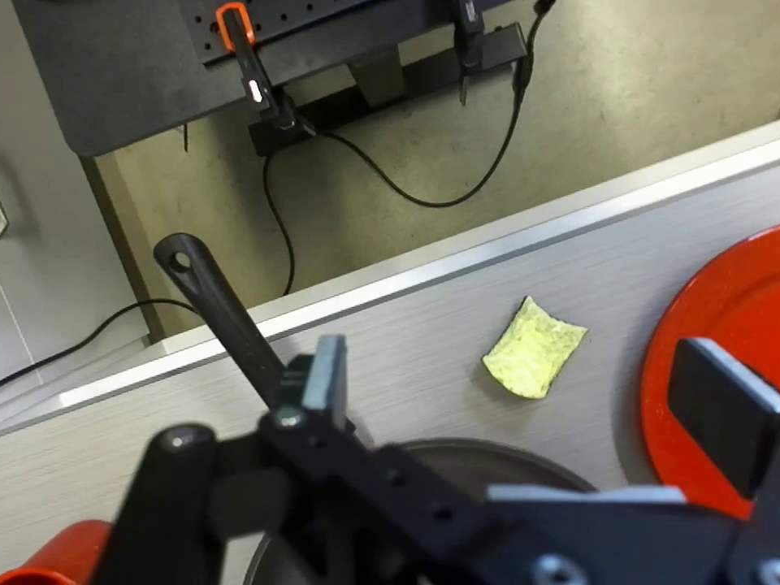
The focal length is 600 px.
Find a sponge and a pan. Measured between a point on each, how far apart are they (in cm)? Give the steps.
Sponge: at (535, 349), depth: about 44.1 cm
Pan: at (486, 463), depth: about 46.3 cm
Gap across the image: about 9.6 cm
Depth gap = 46.3 - 44.1 = 2.2 cm
Total distance = sqrt(gap across the image^2 + depth gap^2) = sqrt(9.6^2 + 2.2^2) = 9.8 cm
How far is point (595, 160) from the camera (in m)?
1.39
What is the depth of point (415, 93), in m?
1.36
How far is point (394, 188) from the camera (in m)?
1.42
